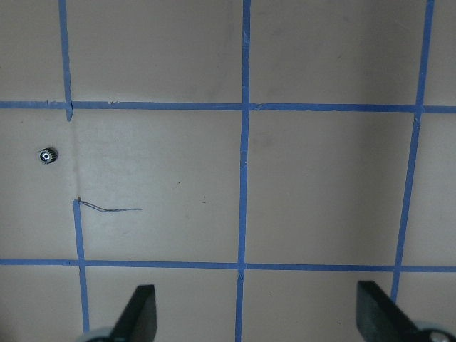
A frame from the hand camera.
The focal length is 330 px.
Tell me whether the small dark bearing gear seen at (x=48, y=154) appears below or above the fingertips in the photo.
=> above
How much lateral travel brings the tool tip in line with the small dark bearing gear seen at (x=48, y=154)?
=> 27.2 centimeters to the left
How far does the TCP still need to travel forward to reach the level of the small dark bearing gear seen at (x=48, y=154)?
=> 31.7 centimeters
